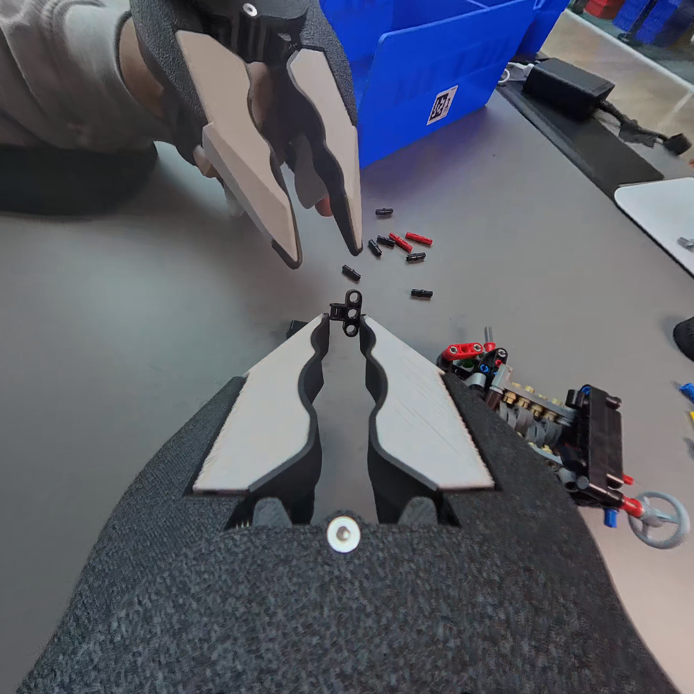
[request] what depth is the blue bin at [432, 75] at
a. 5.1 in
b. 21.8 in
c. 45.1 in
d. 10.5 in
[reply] d.
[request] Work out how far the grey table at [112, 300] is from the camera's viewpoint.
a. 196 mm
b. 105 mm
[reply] a.
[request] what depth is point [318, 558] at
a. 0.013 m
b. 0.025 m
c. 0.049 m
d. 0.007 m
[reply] c.
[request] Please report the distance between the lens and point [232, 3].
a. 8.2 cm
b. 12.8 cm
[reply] b.
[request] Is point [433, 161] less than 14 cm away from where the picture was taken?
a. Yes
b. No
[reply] b.
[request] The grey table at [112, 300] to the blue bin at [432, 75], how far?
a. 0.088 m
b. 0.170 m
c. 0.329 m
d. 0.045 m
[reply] c.
